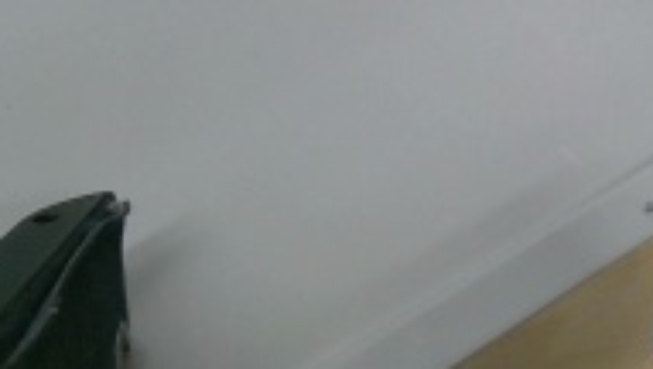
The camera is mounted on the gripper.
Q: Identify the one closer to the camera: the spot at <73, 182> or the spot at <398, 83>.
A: the spot at <73, 182>
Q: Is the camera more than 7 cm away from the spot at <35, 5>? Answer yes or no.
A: yes
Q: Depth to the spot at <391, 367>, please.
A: about 9.9 cm
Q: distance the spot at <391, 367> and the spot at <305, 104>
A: about 5.1 cm
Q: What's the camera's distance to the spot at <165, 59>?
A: about 12.9 cm
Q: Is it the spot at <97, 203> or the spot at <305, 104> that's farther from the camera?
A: the spot at <305, 104>
